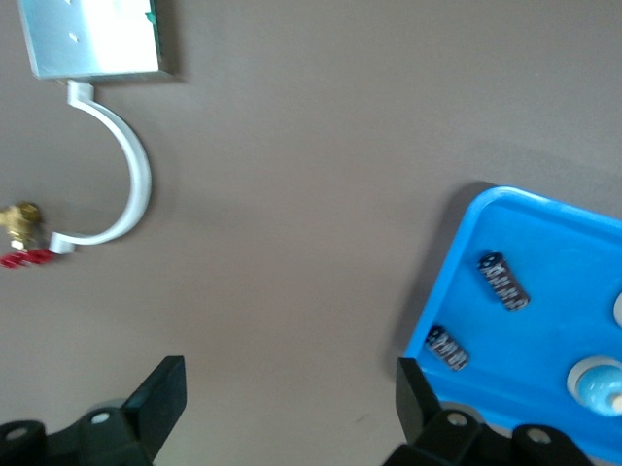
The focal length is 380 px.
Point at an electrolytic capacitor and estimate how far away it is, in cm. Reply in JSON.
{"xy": [493, 266], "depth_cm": 39.2}
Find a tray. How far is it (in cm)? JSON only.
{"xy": [560, 248], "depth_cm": 41.1}
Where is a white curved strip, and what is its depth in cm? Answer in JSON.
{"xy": [81, 94], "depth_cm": 39.5}
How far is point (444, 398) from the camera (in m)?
0.440
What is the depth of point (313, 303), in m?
0.456
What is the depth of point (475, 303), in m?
0.436
